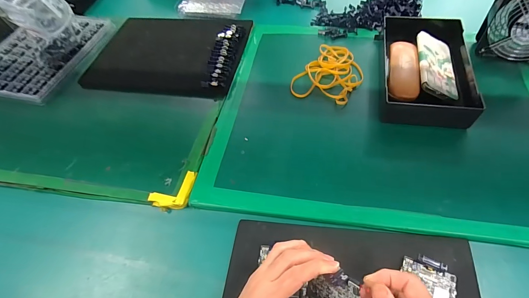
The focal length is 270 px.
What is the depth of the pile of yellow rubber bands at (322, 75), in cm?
58.3
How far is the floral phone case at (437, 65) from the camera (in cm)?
54.3
